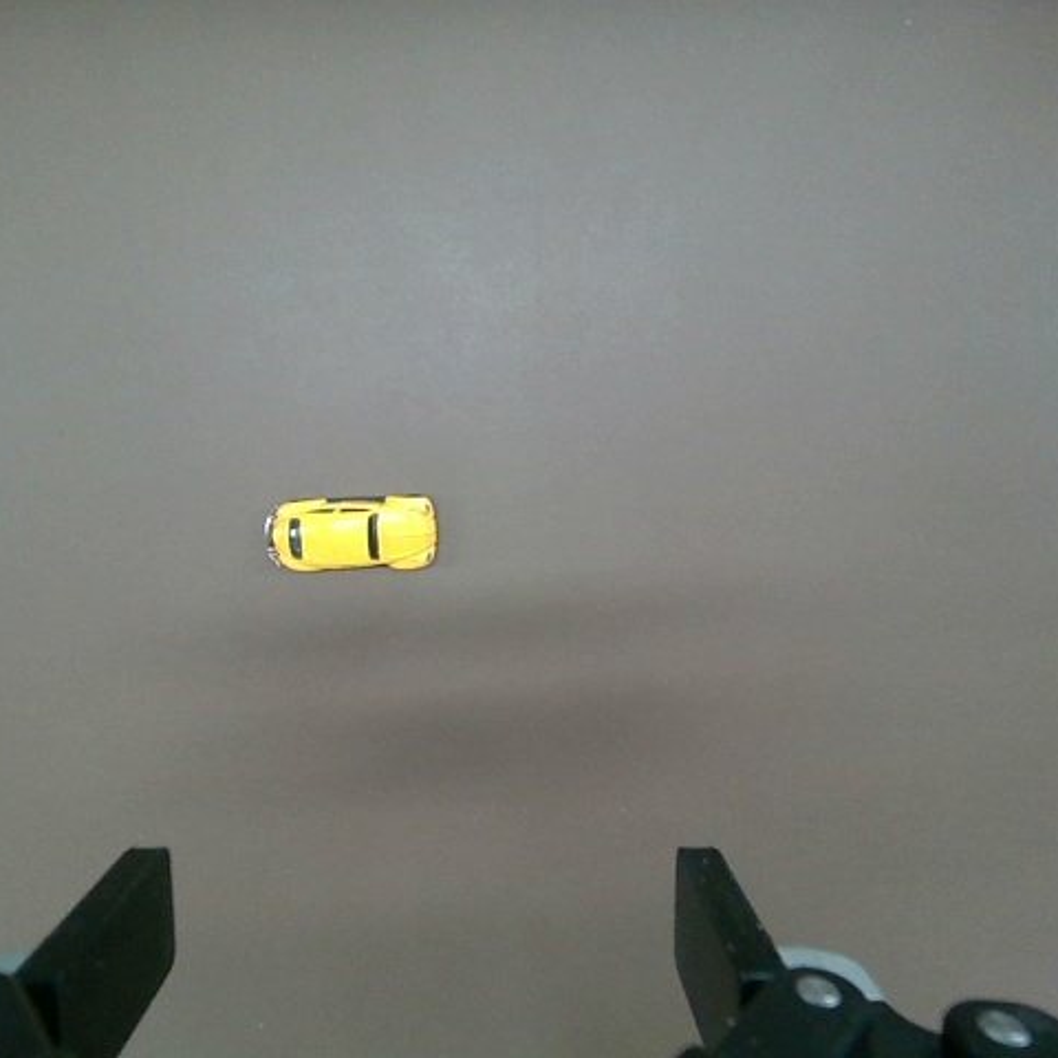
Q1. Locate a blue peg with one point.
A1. I don't see the blue peg anywhere in the frame.

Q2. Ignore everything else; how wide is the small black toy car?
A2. This image doesn't seem to have a small black toy car in it.

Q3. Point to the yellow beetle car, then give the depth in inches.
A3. (353, 532), 21.0 in

